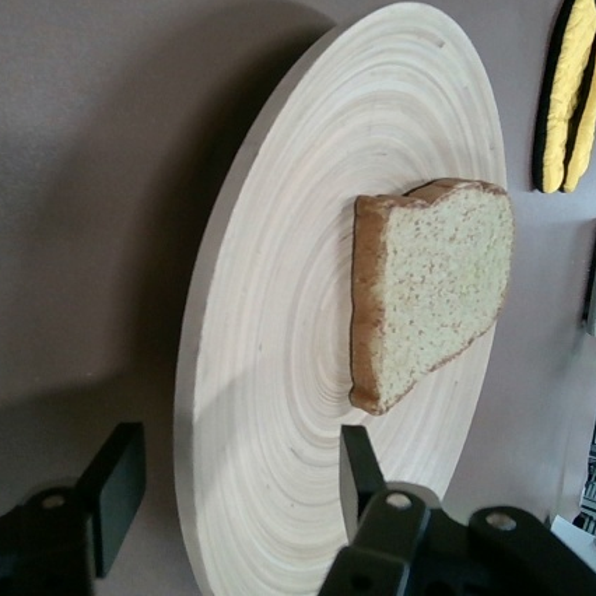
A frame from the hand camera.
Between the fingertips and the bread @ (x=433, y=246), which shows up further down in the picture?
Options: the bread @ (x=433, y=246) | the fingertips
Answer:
the fingertips
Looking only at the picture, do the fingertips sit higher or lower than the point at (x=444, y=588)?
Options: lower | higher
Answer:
higher
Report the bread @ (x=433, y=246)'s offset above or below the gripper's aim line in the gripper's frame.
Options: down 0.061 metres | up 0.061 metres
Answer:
up 0.061 metres
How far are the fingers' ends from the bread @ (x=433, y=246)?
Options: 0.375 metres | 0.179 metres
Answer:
0.179 metres
